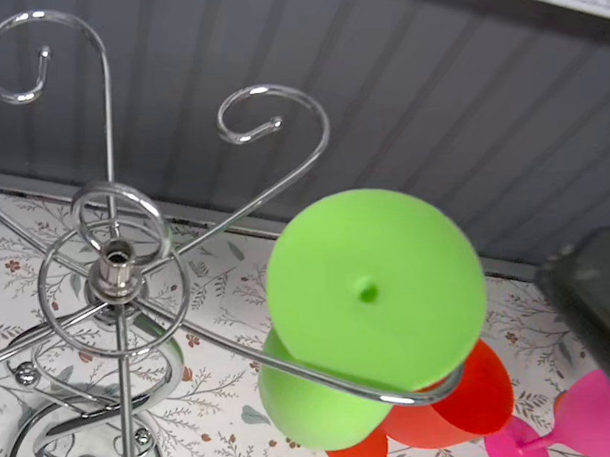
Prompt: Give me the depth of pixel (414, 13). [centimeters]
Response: Its depth is about 50.6 cm.

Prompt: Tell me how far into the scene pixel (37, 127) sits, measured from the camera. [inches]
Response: It's about 20.7 in away.

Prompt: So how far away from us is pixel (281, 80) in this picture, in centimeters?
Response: 53.4 cm or so.

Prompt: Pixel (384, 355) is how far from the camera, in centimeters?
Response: It's 18.7 cm away.

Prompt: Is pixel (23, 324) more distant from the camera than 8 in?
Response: Yes

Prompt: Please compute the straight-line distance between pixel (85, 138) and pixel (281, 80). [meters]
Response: roughly 0.225 m

